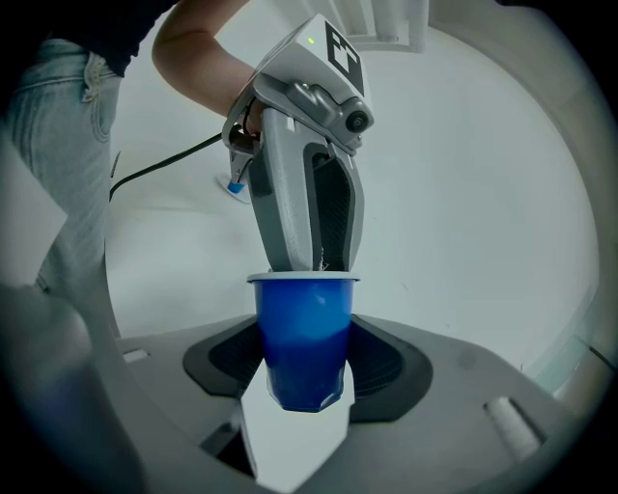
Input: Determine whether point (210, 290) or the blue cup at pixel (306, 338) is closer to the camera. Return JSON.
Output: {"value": "blue cup at pixel (306, 338)"}
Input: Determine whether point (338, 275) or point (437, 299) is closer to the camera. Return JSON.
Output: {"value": "point (338, 275)"}
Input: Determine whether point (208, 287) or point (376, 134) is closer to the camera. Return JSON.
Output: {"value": "point (208, 287)"}
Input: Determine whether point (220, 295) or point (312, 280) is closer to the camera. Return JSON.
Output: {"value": "point (312, 280)"}
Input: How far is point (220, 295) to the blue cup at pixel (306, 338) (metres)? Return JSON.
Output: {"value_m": 0.285}
